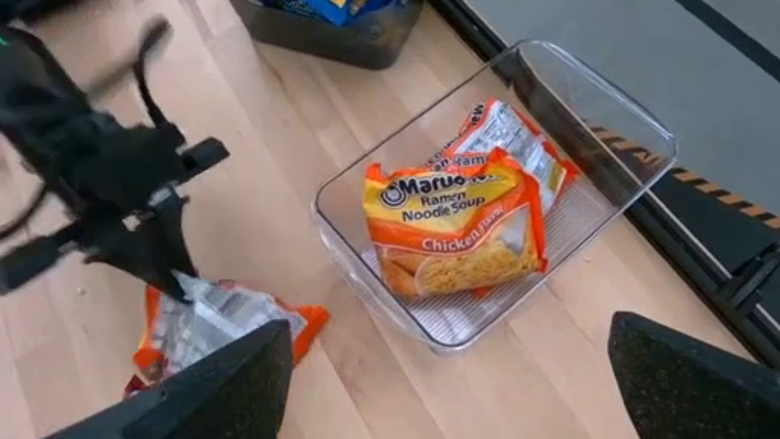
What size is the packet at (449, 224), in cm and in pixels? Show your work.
True size ≈ 13.1 cm
Opposite edges: (371, 234), (541, 213)
Apparent size = √((541 - 371)² + (234 - 213)²) = 171 px
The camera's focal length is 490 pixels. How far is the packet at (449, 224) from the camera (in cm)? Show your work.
Distance = focal length · true size / apparent size = 490 · 13.1 / 171 = 37.5 cm
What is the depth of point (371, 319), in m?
0.421
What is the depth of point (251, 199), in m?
0.473
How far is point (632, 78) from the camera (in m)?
1.563
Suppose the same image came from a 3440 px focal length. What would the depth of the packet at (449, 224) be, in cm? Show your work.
Distance = focal length · true size / apparent size = 3440 · 13.1 / 171 = 263.5 cm
